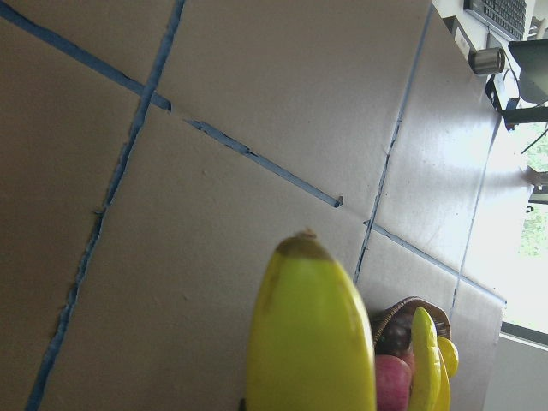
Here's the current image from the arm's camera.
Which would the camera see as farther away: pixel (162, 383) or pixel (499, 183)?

pixel (499, 183)

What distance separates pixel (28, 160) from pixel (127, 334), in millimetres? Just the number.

171

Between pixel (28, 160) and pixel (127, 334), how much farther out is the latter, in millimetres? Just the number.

68

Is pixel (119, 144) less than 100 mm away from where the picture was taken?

no

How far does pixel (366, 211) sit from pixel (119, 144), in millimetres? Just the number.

390

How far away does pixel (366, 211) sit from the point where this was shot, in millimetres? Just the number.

610

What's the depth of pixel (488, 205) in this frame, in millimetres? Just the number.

981

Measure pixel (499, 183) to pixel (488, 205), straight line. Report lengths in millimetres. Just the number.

84

